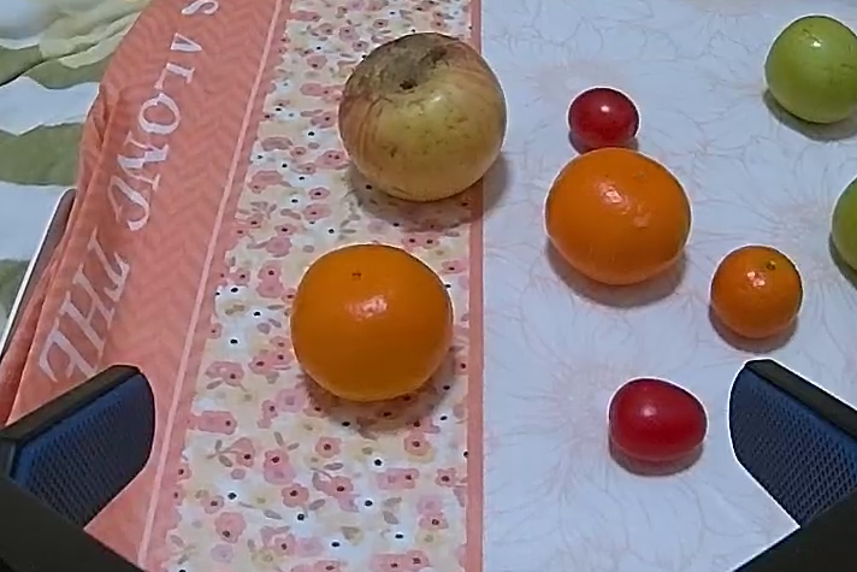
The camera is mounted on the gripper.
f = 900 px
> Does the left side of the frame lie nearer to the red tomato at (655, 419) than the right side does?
no
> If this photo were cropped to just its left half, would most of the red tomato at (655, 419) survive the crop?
no
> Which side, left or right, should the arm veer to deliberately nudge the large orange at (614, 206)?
right
